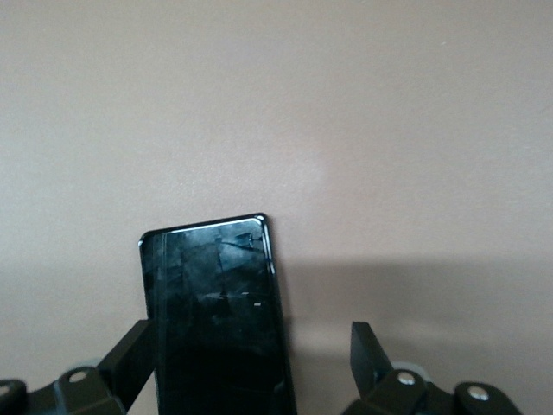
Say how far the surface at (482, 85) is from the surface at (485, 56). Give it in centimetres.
1.6 cm

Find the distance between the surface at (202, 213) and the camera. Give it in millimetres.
191 mm

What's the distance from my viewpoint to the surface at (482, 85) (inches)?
7.1 in

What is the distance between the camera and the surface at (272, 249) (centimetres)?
18.1 cm

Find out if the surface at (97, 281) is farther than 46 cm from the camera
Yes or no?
No

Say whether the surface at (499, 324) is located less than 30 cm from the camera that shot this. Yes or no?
Yes

